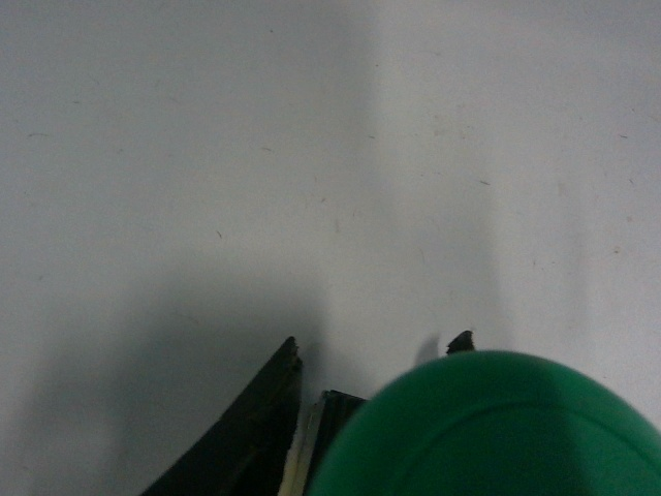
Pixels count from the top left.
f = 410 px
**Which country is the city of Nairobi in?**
Nairobi is in Kenya.

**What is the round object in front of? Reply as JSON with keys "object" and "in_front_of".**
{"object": "round green object", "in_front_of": "white surface"}

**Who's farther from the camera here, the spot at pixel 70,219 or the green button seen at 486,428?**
the spot at pixel 70,219

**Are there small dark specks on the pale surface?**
Yes, small dark specks are scattered across the pale surface.

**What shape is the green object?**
The green object is round, like a dome or disc.

